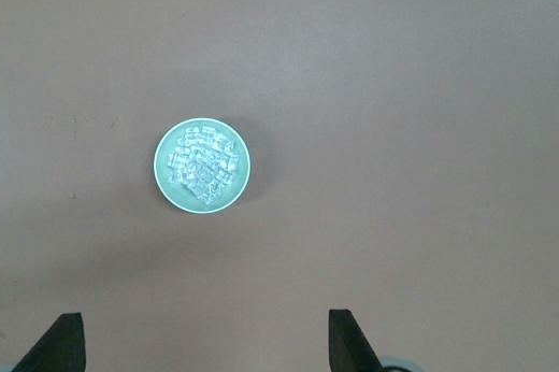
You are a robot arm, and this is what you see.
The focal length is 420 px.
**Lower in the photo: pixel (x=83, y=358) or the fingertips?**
pixel (x=83, y=358)

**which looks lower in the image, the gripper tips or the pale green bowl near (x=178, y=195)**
the gripper tips

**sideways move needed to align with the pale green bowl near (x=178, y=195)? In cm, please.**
6.5 centimeters to the left

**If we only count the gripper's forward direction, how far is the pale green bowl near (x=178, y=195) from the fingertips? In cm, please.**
43.8 centimeters

